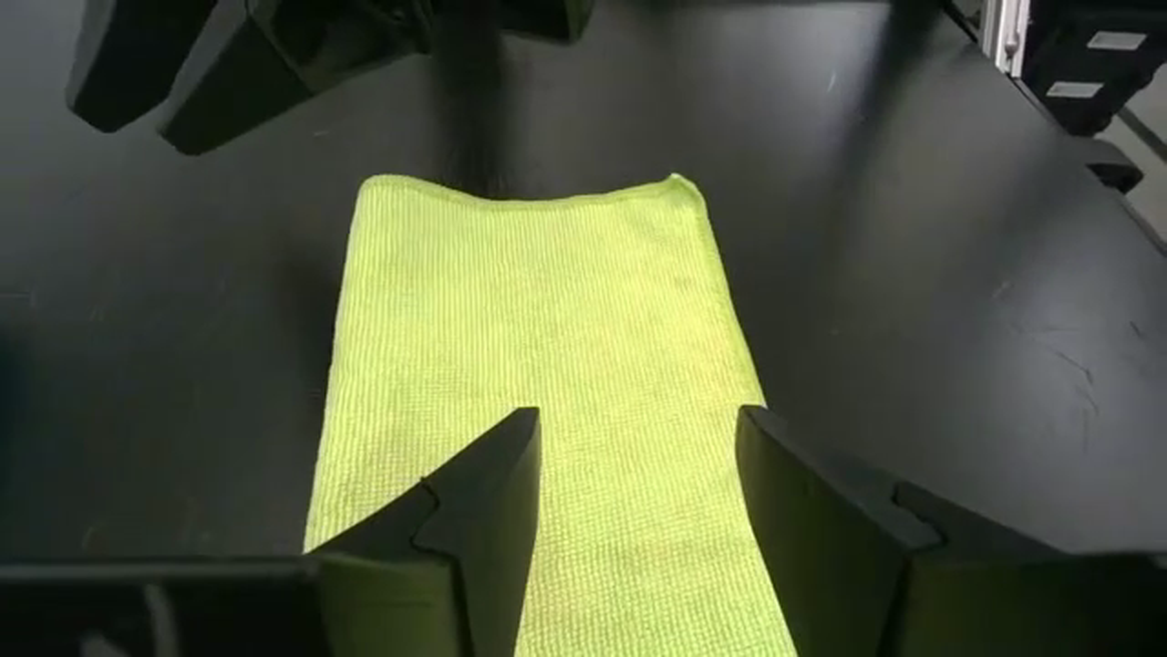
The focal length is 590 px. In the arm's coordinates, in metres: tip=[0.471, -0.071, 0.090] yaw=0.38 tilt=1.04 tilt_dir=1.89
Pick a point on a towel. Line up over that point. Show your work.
Towel: pixel (529, 312)
Spot straight below the gripper: (593, 582)
Offset right in the picture ≈ -0.026 m
Offset up in the picture ≈ 0.101 m
Picture right, in the arm's axes = (cos(yaw), sin(yaw)) = (cos(0.38), sin(0.38)) = (0.929, 0.371)
Picture up, in the arm's axes = (-sin(yaw), cos(yaw)) = (-0.371, 0.929)
Move = offset right * picture right + offset up * picture up = -0.026 * (0.929, 0.371) + 0.101 * (-0.371, 0.929) = (-0.062, 0.084) m
New position = tip + move = (0.471, -0.071) + (-0.062, 0.084) = (0.409, 0.013) m
Length of the move = sqrt((-0.062)^2 + 0.084^2) = 0.104 m
Already lined up (within 0.02 m)? 0.104 >= 0.02, so no
